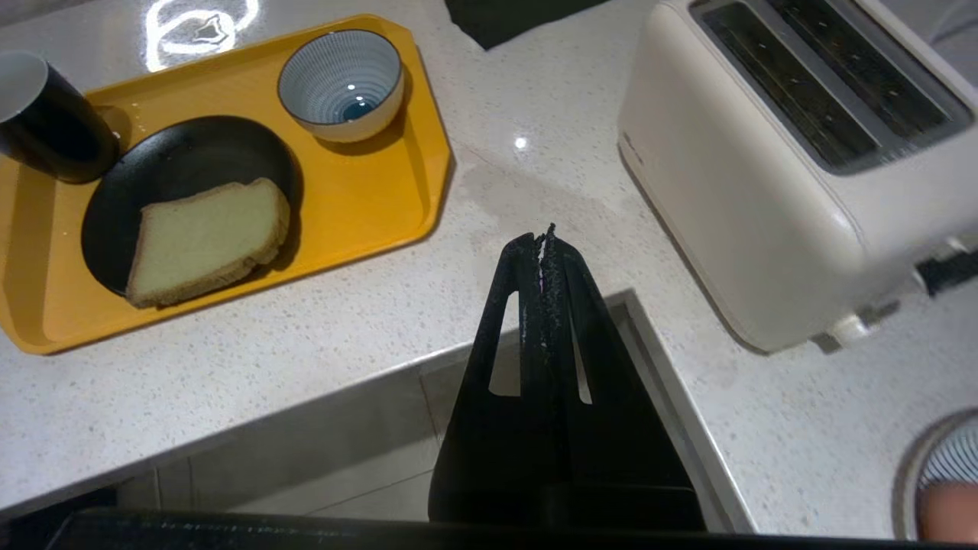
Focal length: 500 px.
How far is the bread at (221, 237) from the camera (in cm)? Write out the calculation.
Real size ≈ 13.4 cm
Endpoints: (133, 262), (289, 219)
Size in pixels = √((289 − 133)² + (262 − 219)²) = 162 px
Distance = focal length × real size ÷ size in pixels = 500 × 13.4 ÷ 162 = 41.4 cm
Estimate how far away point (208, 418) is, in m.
0.384
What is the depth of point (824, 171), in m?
0.248
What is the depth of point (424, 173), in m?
0.440
